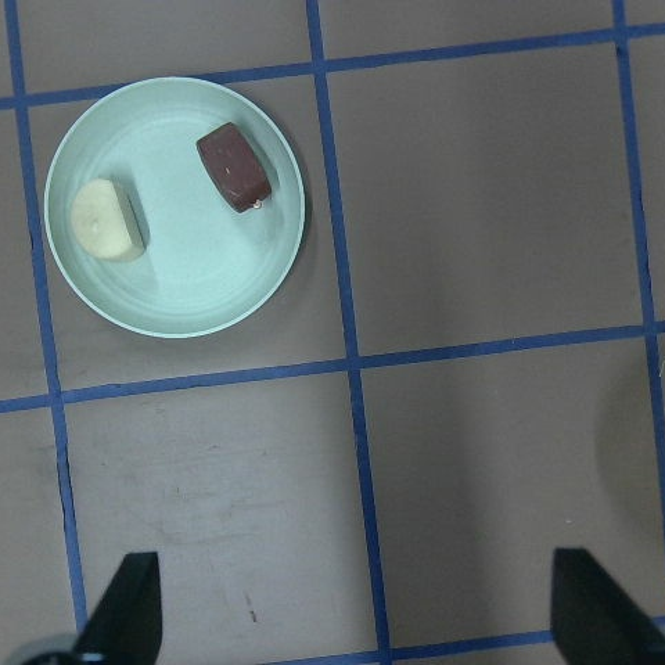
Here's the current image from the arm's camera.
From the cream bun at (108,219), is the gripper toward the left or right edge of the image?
right
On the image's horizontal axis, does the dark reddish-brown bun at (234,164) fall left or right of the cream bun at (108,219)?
right
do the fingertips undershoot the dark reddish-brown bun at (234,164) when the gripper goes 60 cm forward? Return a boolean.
false
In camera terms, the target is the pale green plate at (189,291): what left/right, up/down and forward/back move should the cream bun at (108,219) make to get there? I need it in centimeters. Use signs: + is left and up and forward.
-5.4, -5.2, 3.6
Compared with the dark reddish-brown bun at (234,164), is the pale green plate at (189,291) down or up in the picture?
down
